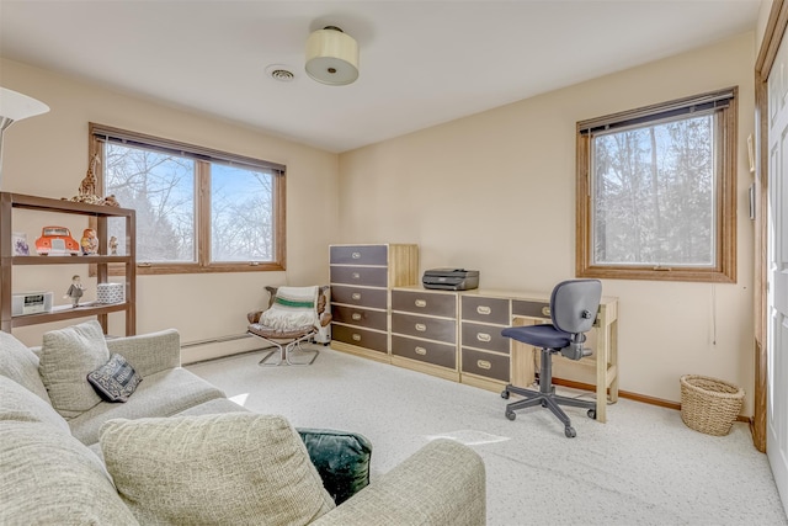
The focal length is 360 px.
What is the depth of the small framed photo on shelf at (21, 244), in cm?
225.4
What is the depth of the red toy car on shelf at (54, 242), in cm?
239.5
